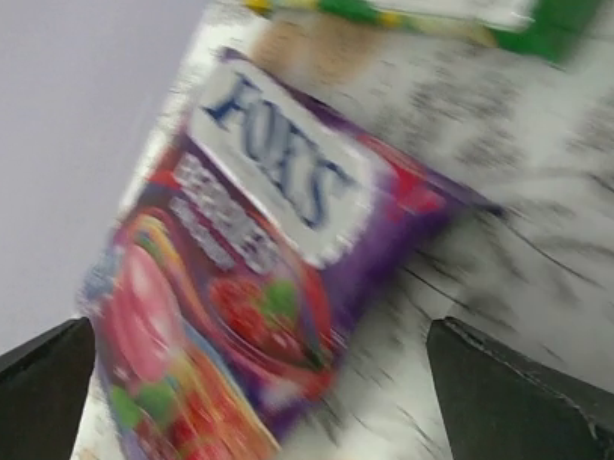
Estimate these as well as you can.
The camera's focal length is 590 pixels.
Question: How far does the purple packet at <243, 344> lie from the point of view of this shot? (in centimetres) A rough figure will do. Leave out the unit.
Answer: 17

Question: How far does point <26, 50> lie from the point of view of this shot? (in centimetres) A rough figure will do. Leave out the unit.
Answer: 30

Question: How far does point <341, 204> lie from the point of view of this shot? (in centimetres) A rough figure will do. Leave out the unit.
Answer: 15

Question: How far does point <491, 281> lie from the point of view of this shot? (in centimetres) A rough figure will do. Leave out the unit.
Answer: 15

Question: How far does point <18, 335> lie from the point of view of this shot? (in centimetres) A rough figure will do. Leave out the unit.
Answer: 35

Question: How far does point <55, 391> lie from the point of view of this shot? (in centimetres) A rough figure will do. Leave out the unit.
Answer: 12

